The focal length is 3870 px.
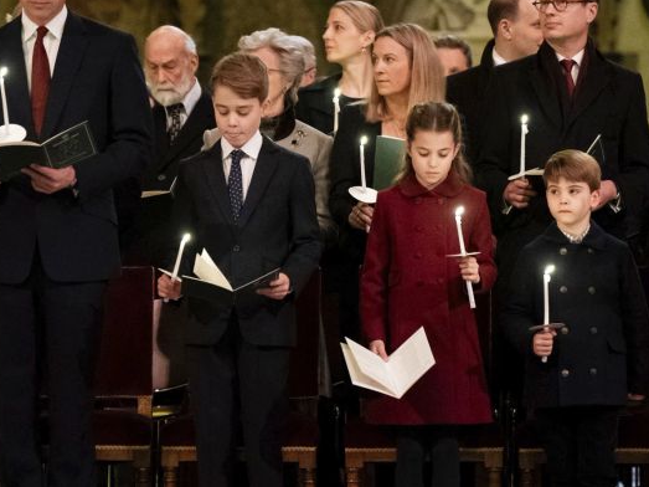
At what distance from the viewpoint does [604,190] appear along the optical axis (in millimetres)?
12360

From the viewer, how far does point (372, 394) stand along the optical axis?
40.0 feet

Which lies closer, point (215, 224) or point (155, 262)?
point (215, 224)

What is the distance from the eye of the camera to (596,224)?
12.5m

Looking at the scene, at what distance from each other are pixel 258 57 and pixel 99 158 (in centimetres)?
130

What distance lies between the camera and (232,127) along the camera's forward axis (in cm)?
1204

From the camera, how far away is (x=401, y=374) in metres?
11.9

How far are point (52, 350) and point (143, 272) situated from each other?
150 centimetres

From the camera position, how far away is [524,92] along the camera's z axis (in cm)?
1312

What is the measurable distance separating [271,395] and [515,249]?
1.40 m

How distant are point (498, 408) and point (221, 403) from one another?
1.65m

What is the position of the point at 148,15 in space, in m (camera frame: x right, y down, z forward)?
(-1.49, -1.93, 32.83)

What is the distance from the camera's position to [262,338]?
11.9 meters

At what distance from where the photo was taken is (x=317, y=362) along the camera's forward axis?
12.8 metres

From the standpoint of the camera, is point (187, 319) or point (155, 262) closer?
point (187, 319)

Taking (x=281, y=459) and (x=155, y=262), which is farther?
(x=155, y=262)

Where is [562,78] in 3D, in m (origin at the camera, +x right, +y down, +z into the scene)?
(0.81, -0.56, 13.09)

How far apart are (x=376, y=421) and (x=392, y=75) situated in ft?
5.24

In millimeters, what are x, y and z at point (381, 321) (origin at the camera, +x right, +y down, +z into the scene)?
(181, 245, 12233)

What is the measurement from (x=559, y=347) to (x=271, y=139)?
1.31m

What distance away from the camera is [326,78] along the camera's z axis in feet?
51.4
